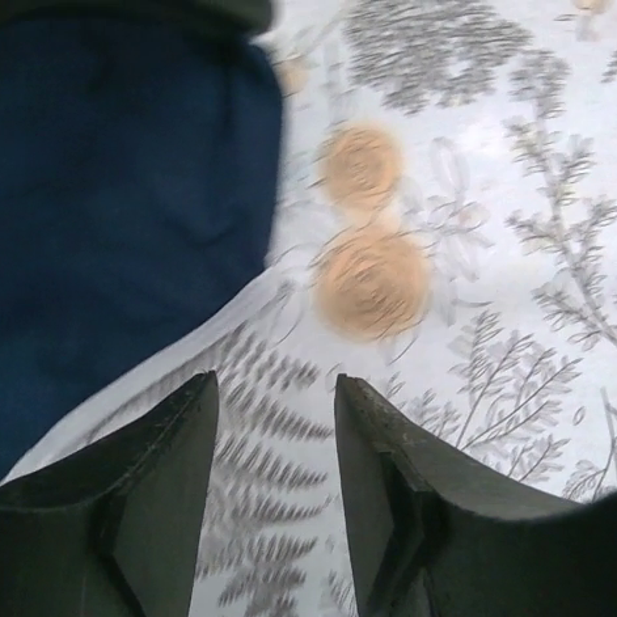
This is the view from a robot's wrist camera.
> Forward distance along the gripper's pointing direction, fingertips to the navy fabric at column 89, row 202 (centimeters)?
That'd be 9.0 cm.
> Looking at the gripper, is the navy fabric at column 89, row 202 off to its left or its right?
Left, no doubt.
